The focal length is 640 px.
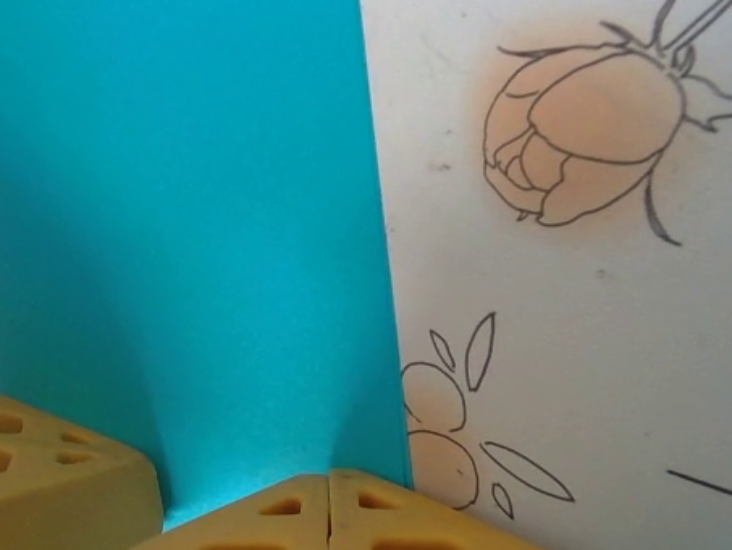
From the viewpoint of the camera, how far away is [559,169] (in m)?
0.06

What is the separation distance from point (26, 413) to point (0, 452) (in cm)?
2.1

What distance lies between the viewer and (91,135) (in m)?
0.10

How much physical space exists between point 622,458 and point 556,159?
0.102ft

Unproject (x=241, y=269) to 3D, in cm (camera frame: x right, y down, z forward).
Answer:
(-1.8, -0.1, 9.1)

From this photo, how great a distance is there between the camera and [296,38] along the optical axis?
3.01 inches

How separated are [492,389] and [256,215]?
0.04 metres

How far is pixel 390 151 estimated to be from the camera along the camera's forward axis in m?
0.07

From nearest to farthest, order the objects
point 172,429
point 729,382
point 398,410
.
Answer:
point 729,382, point 398,410, point 172,429

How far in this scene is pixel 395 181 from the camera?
0.07m

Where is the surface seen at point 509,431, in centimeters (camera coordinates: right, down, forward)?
(1.6, 1.8, 7.4)

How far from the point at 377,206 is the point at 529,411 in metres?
0.03

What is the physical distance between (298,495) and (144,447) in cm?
4.6

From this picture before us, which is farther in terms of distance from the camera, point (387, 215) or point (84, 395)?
point (84, 395)

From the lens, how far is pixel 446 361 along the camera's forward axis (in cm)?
7.6

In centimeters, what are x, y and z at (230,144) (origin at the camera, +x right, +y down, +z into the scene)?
(-1.9, -1.8, 8.6)

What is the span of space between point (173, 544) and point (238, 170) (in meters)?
0.05

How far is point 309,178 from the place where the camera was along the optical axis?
0.08 metres

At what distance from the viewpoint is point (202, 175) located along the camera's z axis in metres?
0.09

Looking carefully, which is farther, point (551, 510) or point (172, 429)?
point (172, 429)

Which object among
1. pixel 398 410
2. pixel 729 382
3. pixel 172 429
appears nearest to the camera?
pixel 729 382

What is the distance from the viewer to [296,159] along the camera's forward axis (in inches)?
3.19

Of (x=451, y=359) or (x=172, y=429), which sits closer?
(x=451, y=359)
